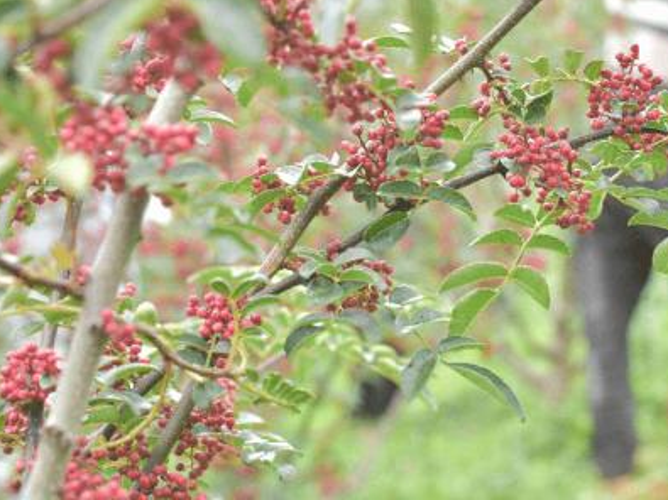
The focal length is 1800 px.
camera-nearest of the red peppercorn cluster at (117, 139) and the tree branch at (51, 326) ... the red peppercorn cluster
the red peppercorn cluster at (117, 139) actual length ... 4.8 cm
